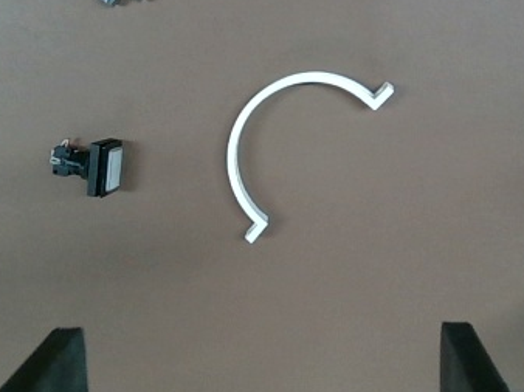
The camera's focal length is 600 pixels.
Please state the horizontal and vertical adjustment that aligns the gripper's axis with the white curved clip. 7.3 centimetres to the right, 3.8 centimetres up.
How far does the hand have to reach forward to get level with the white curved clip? 39.4 centimetres.
